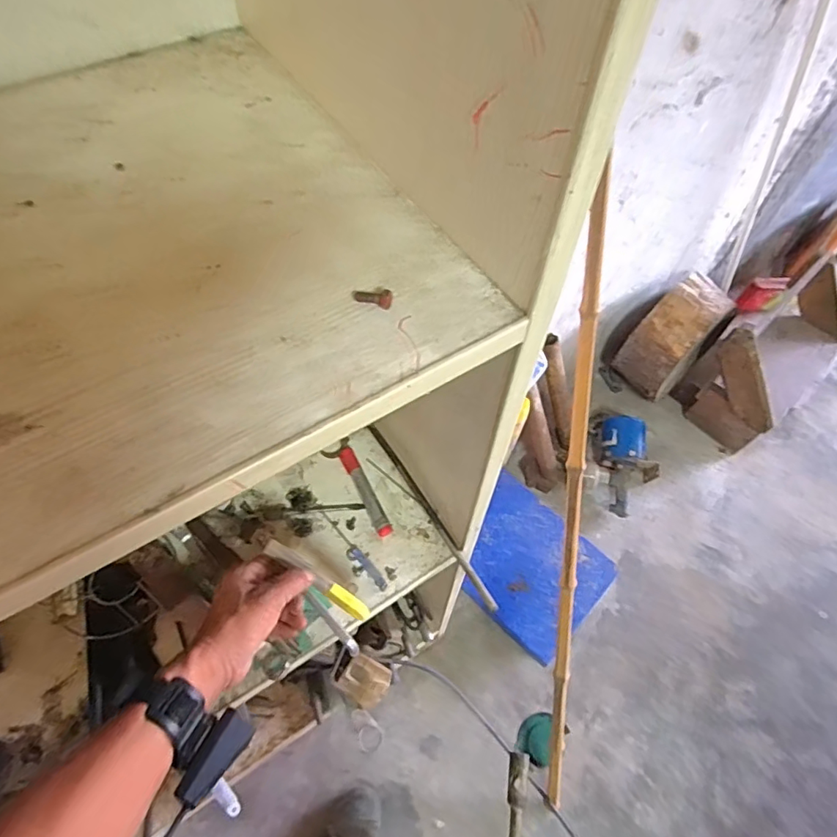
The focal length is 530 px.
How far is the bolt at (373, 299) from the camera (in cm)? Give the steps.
Edges: (353, 299), (393, 299)
Actual size across the line of sight ≈ 2.2 cm
Size in pixels = 393 - 353 = 40 px
Distance = focal length × actual size / size in pixels = 530 × 2.2 / 40 = 29.1 cm
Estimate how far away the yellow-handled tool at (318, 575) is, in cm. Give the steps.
Edges: (267, 541), (369, 615)
Actual size across the line of sight ≈ 13.6 cm
Size in pixels = √((369 - 267)² + (615 - 541)²) = 126 px
Distance = focal length × actual size / size in pixels = 530 × 13.6 / 126 = 57.2 cm
